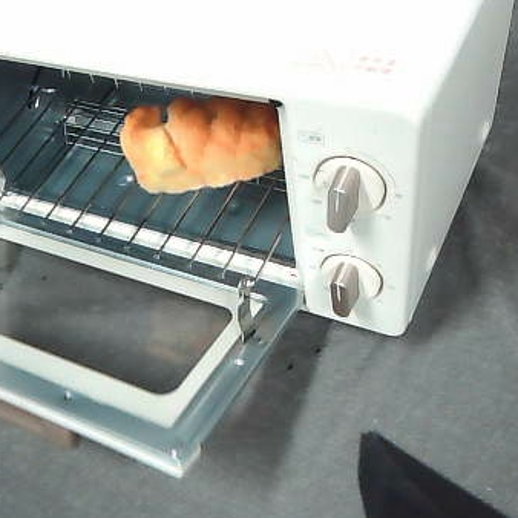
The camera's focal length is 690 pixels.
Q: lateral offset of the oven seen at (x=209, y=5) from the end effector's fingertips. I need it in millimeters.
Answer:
Right 19 mm
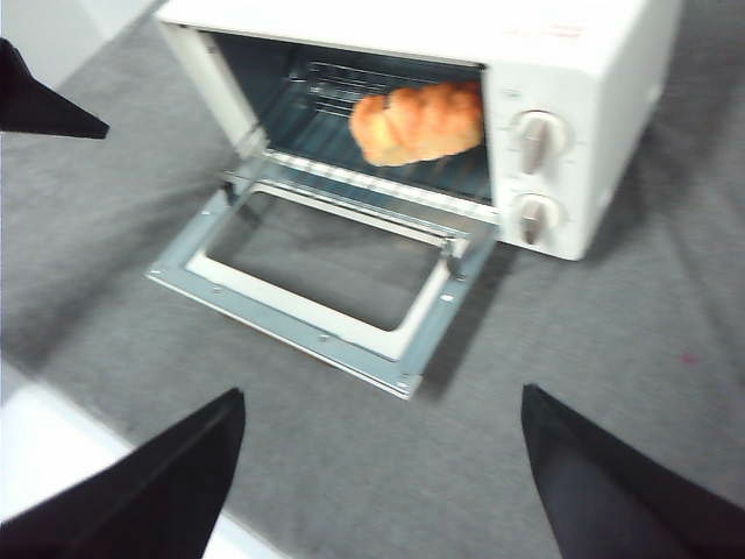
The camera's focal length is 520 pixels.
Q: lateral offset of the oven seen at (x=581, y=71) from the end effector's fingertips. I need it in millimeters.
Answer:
Right 105 mm
